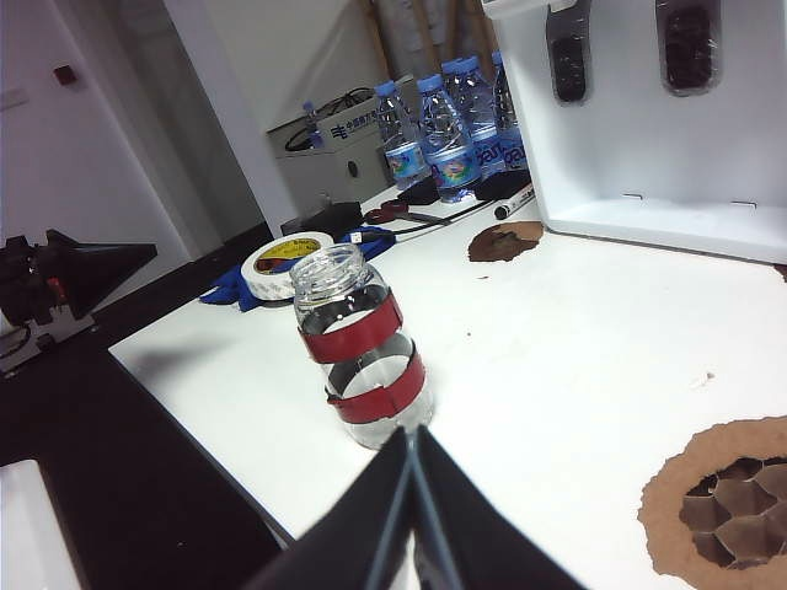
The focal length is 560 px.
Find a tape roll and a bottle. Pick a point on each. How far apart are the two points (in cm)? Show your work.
Tape roll: pixel (268, 283), depth ~ 63.2 cm
Bottle: pixel (446, 144), depth ~ 73.4 cm
Difference across the image ~ 27.9 cm
Depth difference = 73.4 - 63.2 = 10.2 cm
Distance = sqrt(difference across the image**2 + depth difference**2) = sqrt(27.9**2 + 10.2**2) = 29.7 cm
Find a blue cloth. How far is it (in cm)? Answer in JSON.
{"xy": [230, 289], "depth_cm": 73.1}
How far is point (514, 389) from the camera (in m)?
0.372
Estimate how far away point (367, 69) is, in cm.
240.4
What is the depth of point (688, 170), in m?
0.459
